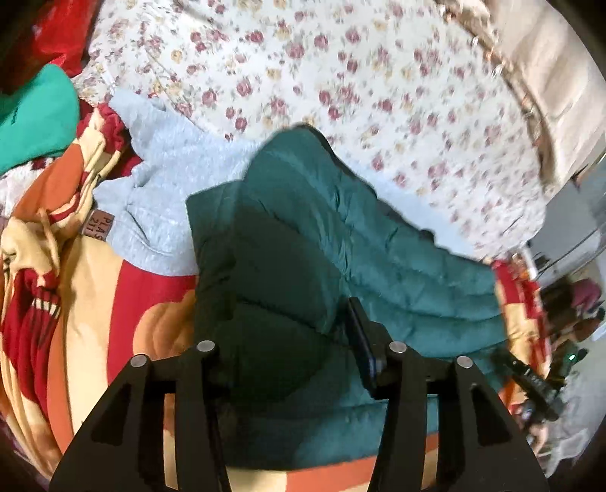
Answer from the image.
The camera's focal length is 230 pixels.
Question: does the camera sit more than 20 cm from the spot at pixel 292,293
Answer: no

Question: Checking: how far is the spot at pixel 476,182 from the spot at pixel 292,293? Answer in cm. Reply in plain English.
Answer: It comes to 60.1 cm.

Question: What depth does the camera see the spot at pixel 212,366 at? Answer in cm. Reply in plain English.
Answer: Looks like 7.2 cm.

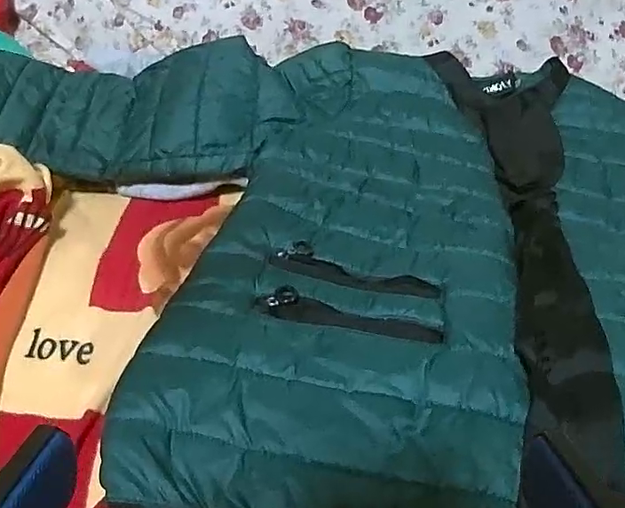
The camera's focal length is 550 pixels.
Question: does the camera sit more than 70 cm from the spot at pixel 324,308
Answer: no

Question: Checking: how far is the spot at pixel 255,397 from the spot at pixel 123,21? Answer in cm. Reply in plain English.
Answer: It comes to 58.2 cm.

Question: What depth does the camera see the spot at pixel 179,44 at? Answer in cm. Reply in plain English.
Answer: Looks like 64.3 cm.

